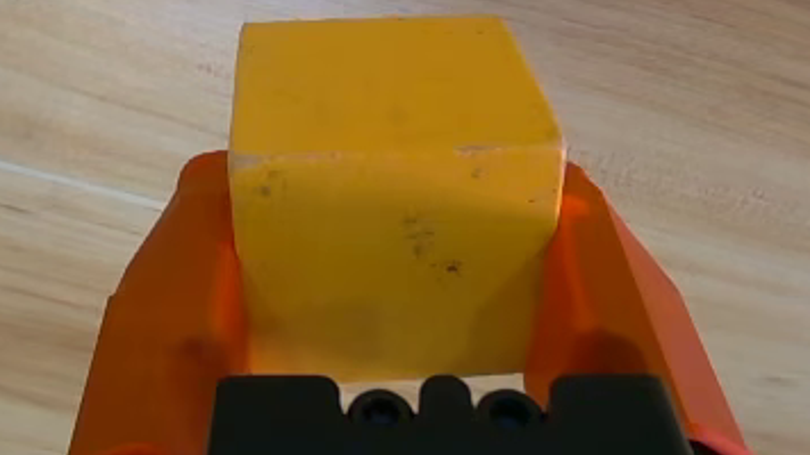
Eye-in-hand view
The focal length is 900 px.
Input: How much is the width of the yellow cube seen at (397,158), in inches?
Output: A grasp on the yellow cube seen at (397,158) requires a jaw opening of about 1.7 in.
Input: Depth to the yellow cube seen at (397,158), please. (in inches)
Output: The estimated depth of the yellow cube seen at (397,158) from the camera is 4.6 in.
